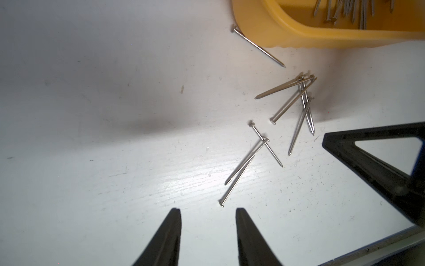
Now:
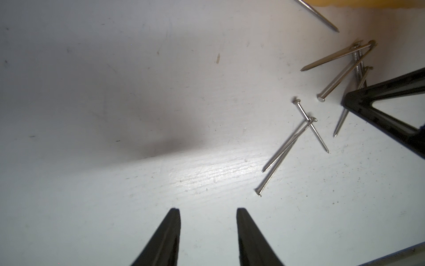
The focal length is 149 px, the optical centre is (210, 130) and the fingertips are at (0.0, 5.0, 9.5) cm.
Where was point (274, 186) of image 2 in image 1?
[236, 197]
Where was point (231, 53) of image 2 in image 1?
[194, 85]
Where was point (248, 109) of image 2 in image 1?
[210, 131]
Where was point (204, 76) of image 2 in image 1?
[170, 104]
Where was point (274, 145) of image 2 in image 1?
[234, 161]
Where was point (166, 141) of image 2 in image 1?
[136, 159]
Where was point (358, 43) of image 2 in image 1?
[302, 76]
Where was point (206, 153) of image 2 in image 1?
[173, 169]
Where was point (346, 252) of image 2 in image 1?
[304, 254]
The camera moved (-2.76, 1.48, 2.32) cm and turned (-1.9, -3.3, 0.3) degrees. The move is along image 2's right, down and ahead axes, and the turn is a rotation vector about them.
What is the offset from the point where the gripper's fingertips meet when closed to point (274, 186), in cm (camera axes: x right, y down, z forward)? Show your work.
Same point in image 1: (236, 197)
Lens distortion: small
Corrected for the turn = (236, 197) rotated by (1.9, 3.3, -0.3) degrees = (245, 192)
Parallax in x = 245 - 274 = -29 px
Pixels from centre = 245 - 210 = 35 px
Depth = (focal length * move right - pixels from centre * move ahead) / parallax = (149 * (-2.76) - 35 * 2.32) / (-29) = (-411.24 - 81.2) / (-29) = -492.44 / (-29) = 17.0 cm
Right of the camera ~ 7.3 cm
Down from the camera ~ 6.0 cm
From the fingertips = (right, down, depth) - fingertips = (7.3, 6.0, 17.0) - (0.0, 5.0, 9.5) = (7.3, 1.0, 7.5) cm
Between the fingers? no
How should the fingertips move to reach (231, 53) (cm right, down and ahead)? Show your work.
Same point in image 1: (194, 85)
Lens distortion: small
Corrected for the turn = (194, 85) rotated by (1.9, 3.3, -0.3) degrees = (202, 80)
Parallax in x = 202 - 231 = -29 px
Pixels from centre = 202 - 210 = -8 px
Depth = (focal length * move right - pixels from centre * move ahead) / parallax = (149 * (-2.76) - (-8) * 2.32) / (-29) = (-411.24 - (-18.56)) / (-29) = -392.68 / (-29) = 13.5 cm
Right of the camera ~ 2.0 cm
Down from the camera ~ -6.5 cm
From the fingertips = (right, down, depth) - fingertips = (2.0, -6.5, 13.5) - (0.0, 5.0, 9.5) = (2.0, -11.5, 4.0) cm
Between the fingers? no
